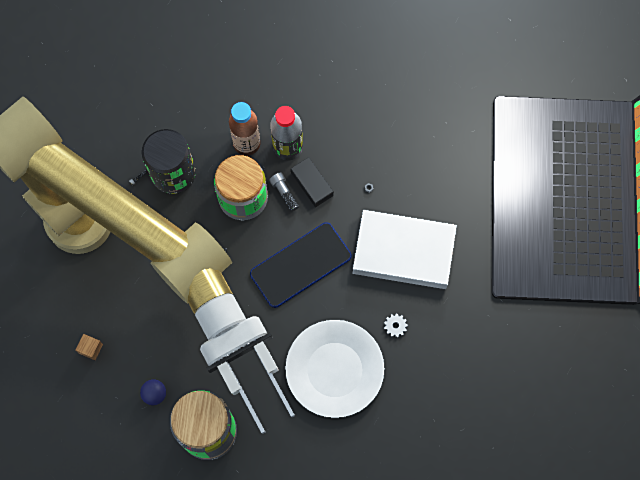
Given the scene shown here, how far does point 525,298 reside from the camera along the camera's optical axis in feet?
6.228

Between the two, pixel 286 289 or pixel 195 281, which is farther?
pixel 286 289

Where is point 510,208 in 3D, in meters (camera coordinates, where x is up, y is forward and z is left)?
(0.051, 1.939, -0.309)

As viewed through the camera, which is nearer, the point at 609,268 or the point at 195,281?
the point at 195,281

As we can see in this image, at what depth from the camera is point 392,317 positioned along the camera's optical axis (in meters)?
1.893

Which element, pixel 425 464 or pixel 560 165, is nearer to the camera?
pixel 425 464

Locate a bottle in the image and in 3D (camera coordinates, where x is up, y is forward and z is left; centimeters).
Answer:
[244, 129], at (17.4, 187.8, 11.9)

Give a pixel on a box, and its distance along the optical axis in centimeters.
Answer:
(404, 249), 190.1 centimeters

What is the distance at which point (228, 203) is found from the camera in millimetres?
1870

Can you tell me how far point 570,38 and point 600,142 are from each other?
198 millimetres

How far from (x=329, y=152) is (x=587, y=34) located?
0.490 m

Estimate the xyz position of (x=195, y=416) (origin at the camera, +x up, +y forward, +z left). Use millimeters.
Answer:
(-253, 1712, 179)

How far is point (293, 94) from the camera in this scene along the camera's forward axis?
201.0 cm

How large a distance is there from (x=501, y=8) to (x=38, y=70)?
798 mm

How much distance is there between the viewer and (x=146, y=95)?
201.1 centimetres

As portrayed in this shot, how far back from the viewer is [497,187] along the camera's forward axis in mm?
1949

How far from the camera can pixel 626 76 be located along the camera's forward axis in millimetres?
2015

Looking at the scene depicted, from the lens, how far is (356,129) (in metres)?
1.992

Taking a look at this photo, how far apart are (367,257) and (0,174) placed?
624mm
